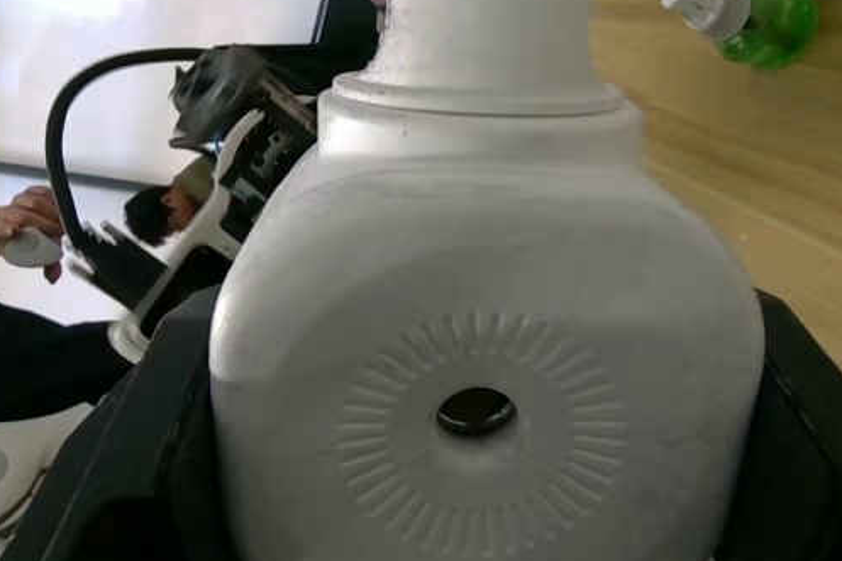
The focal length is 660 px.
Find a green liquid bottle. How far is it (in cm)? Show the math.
Location: (761, 24)
Opposite edges: (688, 24), (817, 24)
Size in pixels = 817 - 688 = 129 px
Actual size ~ 6.9 cm
Depth = focal length * actual size / size in pixels = 660 * 6.9 / 129 = 35.3 cm
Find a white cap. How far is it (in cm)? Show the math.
Location: (715, 11)
Opposite edges: (663, 0), (748, 17)
Size in pixels = sqrt((748 - 663)**2 + (17 - 0)**2) = 87 px
Actual size ~ 4.6 cm
Depth = focal length * actual size / size in pixels = 660 * 4.6 / 87 = 34.9 cm
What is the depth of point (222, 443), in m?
0.07
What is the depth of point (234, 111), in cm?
23.8
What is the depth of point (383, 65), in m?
0.07
